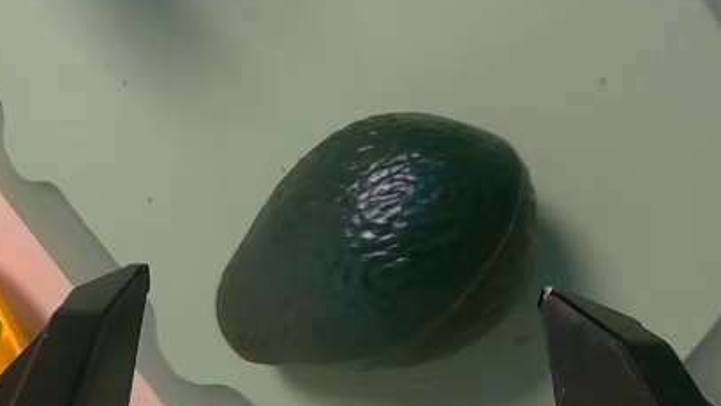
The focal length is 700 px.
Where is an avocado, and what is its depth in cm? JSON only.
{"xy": [381, 239], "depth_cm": 13.6}
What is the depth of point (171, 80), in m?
0.229
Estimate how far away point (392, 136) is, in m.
0.137
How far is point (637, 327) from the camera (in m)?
0.105
